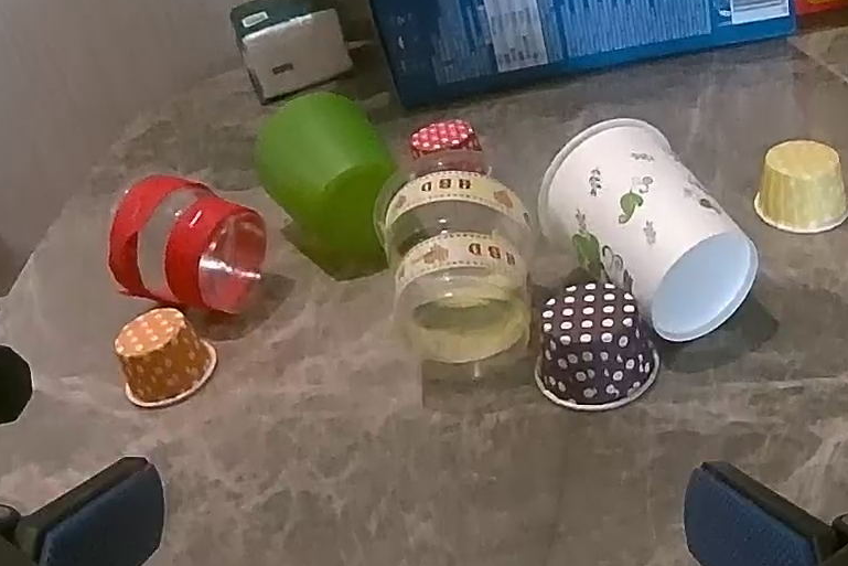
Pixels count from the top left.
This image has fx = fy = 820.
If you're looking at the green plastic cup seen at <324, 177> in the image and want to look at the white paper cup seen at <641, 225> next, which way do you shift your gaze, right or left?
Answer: Right.
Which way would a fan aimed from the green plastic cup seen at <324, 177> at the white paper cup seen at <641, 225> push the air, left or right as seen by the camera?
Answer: Right.
